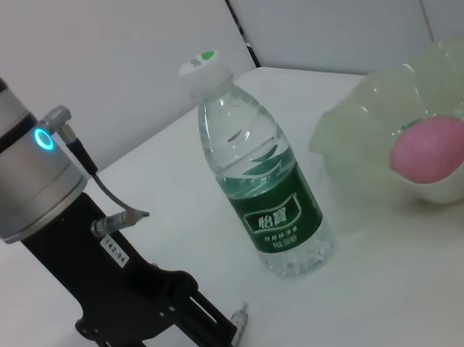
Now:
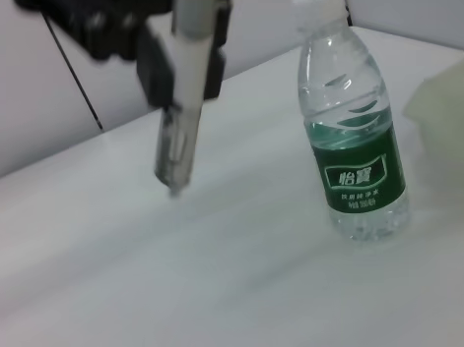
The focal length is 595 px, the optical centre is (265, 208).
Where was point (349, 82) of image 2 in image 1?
[247, 133]
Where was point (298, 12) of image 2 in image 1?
[186, 81]
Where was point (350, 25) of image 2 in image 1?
[258, 67]
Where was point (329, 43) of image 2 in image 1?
[221, 103]
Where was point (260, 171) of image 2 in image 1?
[192, 224]
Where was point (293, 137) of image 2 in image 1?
[218, 185]
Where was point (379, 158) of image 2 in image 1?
[291, 197]
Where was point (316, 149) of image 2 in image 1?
[233, 201]
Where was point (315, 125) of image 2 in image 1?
[226, 179]
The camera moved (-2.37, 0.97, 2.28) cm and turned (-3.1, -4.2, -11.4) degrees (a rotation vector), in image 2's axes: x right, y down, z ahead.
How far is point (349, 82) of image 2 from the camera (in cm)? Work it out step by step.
Match in image 1: (247, 133)
Lens distortion: small
Without the rotation = (247, 133) rotated by (3.1, 4.2, 11.4) degrees = (309, 102)
Shift in x = 309 − 349 = -40 px
Pixels from centre = 309 − 265 = 44 px
Depth = (focal length × move right − pixels from centre × move ahead) / shift = (595 × (-2.37) − 44 × 2.28) / (-40) = (-1410.15 − 100.32) / (-40) = -1510.47 / (-40) = 37.8 cm
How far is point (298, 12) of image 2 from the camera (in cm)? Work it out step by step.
Match in image 1: (186, 81)
Lens distortion: small
Without the rotation = (186, 81) rotated by (3.1, 4.2, 11.4) degrees = (259, 39)
Shift in x = 259 − 298 = -39 px
Pixels from centre = 259 − 265 = -6 px
Depth = (focal length × move right − pixels from centre × move ahead) / shift = (595 × (-2.37) − (-6) × 2.28) / (-39) = (-1410.15 − (-13.68)) / (-39) = -1396.47 / (-39) = 35.8 cm
